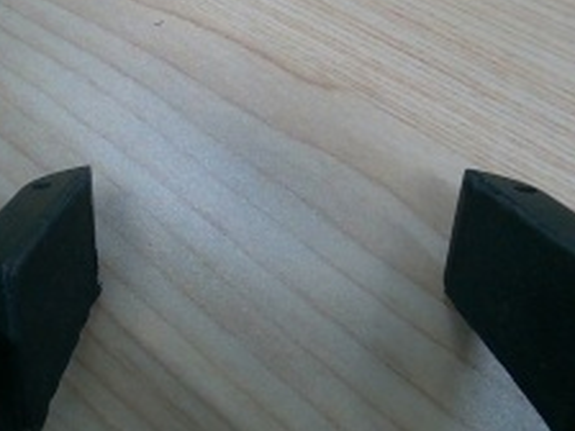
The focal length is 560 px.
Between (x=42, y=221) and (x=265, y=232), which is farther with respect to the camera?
(x=265, y=232)

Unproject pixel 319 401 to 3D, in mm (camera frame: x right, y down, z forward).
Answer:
(5, 31, 98)

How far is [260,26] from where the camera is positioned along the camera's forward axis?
0.134 m

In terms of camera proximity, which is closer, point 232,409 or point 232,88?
point 232,409

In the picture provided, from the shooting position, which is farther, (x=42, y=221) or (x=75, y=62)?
(x=75, y=62)

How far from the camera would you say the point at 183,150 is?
4.59 inches

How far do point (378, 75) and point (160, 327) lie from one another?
0.246 ft

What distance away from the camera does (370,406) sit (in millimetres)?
98

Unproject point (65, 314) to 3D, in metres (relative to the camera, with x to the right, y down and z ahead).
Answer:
(-0.031, 0.014, 0.076)

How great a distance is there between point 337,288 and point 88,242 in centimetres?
4.7

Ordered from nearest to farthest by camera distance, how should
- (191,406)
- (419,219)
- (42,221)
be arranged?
(42,221) → (191,406) → (419,219)

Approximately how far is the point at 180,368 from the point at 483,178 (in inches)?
2.30

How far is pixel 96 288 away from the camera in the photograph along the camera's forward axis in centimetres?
10.0

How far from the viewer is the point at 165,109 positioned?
0.121m

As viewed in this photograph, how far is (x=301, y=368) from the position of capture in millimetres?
100

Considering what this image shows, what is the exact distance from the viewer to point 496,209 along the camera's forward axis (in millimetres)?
83

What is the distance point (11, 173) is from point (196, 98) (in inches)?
1.69

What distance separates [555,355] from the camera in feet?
0.241

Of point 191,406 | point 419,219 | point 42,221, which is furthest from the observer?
point 419,219

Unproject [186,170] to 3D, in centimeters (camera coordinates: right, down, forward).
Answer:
(-2.1, -0.9, 11.4)

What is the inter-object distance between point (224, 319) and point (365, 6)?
0.087 metres

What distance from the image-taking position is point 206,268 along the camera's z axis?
0.106 m
